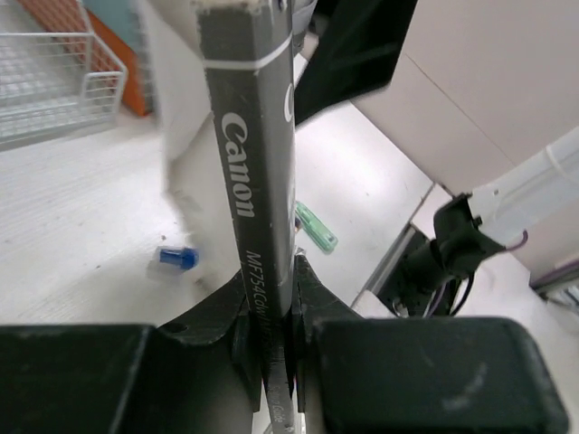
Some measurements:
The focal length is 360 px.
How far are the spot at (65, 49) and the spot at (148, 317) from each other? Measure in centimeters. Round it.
Around 38 cm, point to point.

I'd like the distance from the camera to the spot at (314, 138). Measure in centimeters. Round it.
Roughly 63 cm from the viewpoint.

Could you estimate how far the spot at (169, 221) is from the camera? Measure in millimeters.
394 mm, roughly.

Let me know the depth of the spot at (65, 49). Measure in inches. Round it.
Around 18 in.

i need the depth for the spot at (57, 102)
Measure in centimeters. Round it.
Somewhere near 40 cm.

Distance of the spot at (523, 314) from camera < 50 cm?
no

